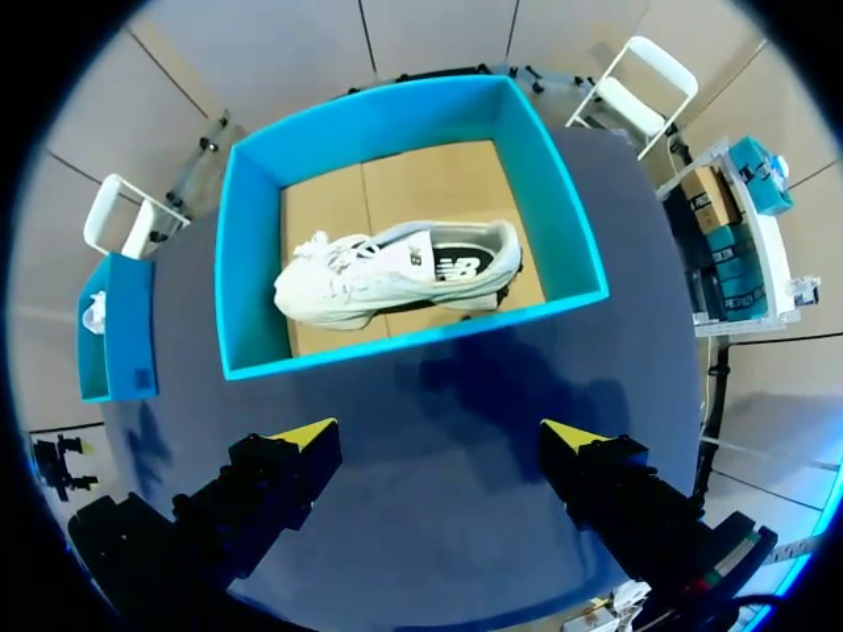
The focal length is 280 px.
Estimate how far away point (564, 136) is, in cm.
38.1
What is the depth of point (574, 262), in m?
0.252
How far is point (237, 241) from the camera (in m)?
0.251
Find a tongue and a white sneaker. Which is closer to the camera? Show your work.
Tongue: pixel (408, 256), depth ≈ 25.4 cm
White sneaker: pixel (452, 263), depth ≈ 31.2 cm
Depths: 25.4 < 31.2
Closer: tongue
